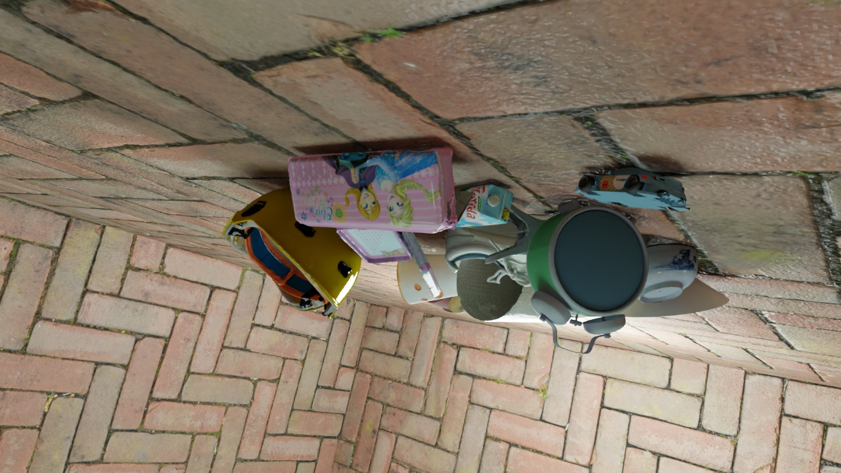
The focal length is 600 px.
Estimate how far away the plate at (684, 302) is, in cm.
88.7
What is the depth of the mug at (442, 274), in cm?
102.6
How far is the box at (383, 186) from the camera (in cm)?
66.9
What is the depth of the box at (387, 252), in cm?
81.3
